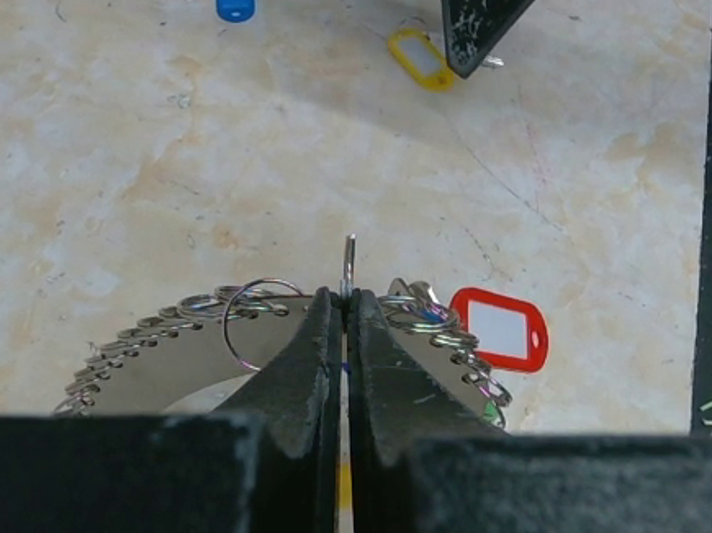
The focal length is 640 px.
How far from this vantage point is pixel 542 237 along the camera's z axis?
0.300m

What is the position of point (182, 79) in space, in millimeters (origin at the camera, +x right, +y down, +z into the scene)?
(-91, -99, 329)

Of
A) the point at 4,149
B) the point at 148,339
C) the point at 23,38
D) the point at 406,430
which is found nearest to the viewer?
the point at 406,430

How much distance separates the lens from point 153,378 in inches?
7.33

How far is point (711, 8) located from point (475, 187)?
9.35 inches

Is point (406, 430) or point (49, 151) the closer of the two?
point (406, 430)

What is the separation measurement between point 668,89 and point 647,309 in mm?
154

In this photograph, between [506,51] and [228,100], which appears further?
[506,51]

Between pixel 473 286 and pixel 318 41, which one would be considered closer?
pixel 473 286

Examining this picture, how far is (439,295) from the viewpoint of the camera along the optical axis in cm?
27.8

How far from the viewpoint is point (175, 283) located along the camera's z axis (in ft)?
0.879

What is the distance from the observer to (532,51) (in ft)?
1.209

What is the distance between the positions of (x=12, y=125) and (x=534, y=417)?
273 mm

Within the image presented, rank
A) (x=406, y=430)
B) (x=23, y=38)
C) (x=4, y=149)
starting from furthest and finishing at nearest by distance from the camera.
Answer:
1. (x=23, y=38)
2. (x=4, y=149)
3. (x=406, y=430)

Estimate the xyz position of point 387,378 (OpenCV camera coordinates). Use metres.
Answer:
(0.005, 0.016, 0.096)

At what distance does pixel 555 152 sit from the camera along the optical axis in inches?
12.94

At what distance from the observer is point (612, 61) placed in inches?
14.62

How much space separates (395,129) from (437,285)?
0.300 feet

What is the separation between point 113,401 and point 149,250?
0.098m

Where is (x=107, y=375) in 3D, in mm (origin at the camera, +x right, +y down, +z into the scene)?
(-71, 31, 183)

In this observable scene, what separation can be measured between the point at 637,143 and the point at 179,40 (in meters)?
0.255

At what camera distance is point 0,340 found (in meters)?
0.247

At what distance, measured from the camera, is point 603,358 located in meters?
0.271
